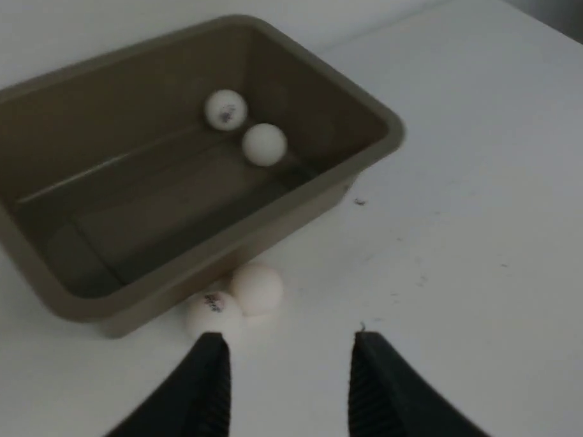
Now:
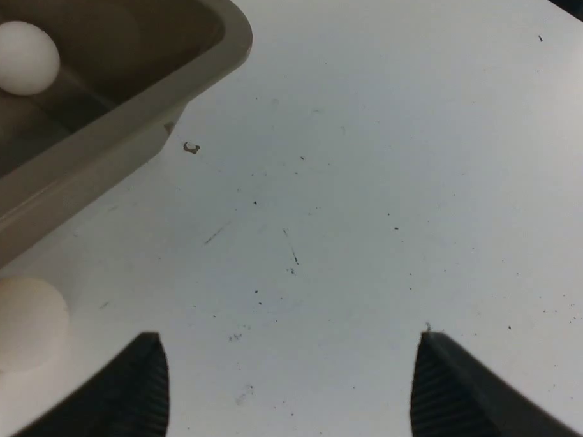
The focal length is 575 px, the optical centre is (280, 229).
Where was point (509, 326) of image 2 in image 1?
out of view
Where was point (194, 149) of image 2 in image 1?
[362, 203]
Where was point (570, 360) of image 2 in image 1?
out of view
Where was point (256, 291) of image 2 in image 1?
[395, 294]
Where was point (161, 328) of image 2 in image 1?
[333, 307]
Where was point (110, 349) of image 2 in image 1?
[303, 315]
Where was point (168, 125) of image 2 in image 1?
[346, 186]
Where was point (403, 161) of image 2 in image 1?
[517, 221]
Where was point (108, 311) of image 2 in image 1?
[303, 294]
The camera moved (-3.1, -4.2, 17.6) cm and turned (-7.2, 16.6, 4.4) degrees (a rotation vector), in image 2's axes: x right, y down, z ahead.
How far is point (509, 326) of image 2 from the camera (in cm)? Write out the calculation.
Match in image 1: out of view, so can't triangulate
Depth by eye ≈ 34.4 cm
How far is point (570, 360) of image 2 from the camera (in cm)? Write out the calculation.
Match in image 1: out of view, so can't triangulate
Depth by eye ≈ 34.2 cm
